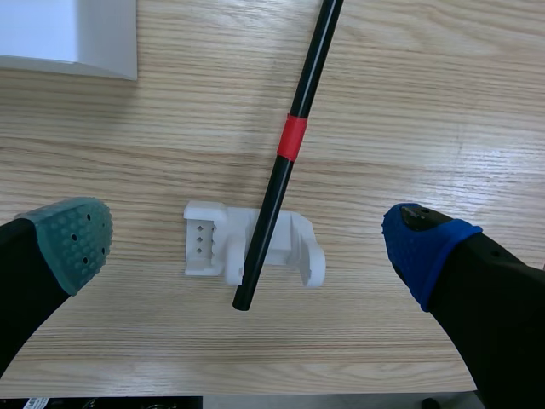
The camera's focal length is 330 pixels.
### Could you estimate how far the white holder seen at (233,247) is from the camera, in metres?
I'd estimate 0.190 m.

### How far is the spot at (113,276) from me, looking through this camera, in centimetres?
About 24.0 cm.

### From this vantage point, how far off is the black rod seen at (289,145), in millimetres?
That's 201 mm.

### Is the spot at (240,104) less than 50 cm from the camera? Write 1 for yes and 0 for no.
1

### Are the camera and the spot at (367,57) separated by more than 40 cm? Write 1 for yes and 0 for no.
0

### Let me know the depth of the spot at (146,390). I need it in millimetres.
Estimated at 270 mm.

